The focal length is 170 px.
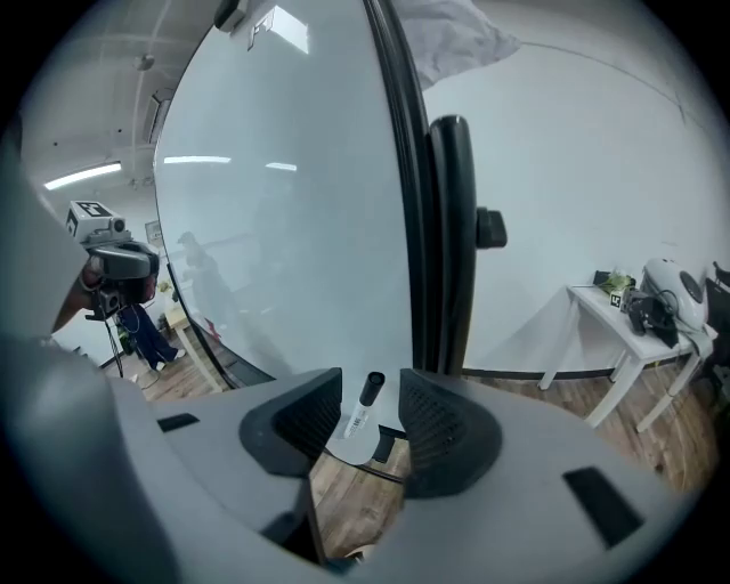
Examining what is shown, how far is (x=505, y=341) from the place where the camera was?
914 millimetres

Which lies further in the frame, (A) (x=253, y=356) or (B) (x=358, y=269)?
(A) (x=253, y=356)

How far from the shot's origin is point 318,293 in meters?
0.17

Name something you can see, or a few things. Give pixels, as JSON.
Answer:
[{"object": "black cap", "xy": [371, 389]}]

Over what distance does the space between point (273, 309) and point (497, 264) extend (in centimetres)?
91.7

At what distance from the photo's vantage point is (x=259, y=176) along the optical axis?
0.14 metres

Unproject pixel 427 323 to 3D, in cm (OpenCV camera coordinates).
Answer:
(4.4, 2.6, 12.3)

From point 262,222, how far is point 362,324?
0.15 m

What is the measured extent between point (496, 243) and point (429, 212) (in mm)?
42

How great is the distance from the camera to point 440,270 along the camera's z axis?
101mm

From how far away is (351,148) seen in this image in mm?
101

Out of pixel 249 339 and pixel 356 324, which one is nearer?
pixel 356 324

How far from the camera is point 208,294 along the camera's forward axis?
340 mm

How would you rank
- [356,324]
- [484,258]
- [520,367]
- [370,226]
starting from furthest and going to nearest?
1. [520,367]
2. [484,258]
3. [356,324]
4. [370,226]

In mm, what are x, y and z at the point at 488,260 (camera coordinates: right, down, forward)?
(561, -130, 700)

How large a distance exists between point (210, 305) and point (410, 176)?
531 millimetres

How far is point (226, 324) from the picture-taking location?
1.135 ft

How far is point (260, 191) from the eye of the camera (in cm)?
14.8
